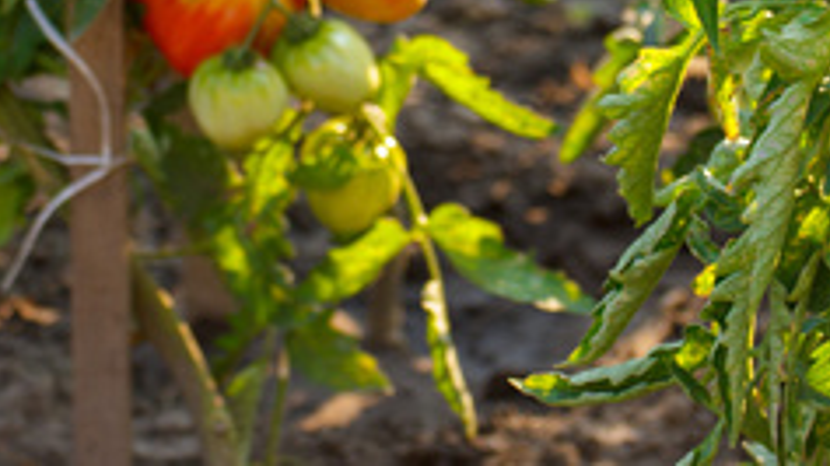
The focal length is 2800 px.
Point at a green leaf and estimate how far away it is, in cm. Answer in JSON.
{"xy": [758, 240], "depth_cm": 103.9}
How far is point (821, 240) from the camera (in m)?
1.12
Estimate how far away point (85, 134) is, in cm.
159.5
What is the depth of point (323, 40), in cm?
152.7
